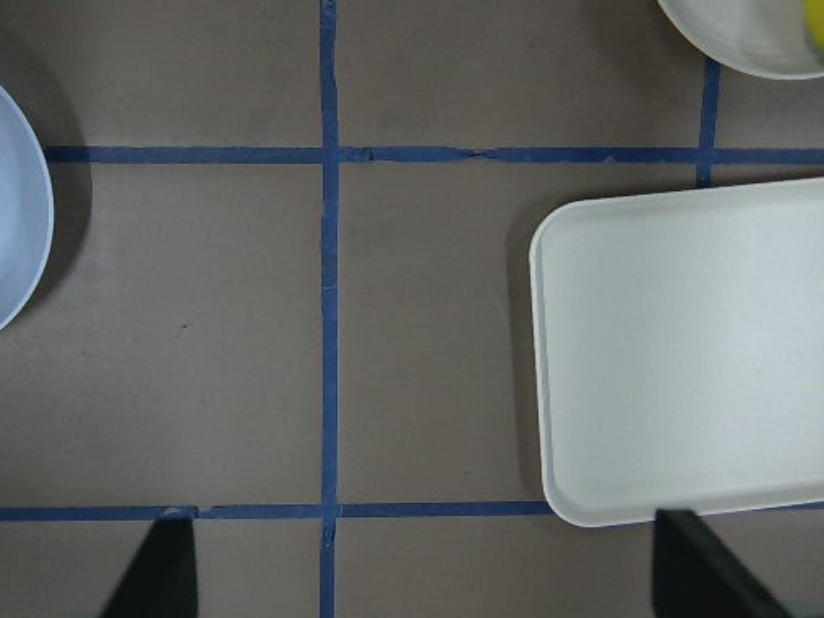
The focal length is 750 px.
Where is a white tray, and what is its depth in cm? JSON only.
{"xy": [708, 318], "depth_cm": 49.5}
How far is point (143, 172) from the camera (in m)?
0.467
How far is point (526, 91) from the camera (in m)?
0.467
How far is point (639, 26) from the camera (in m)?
0.463
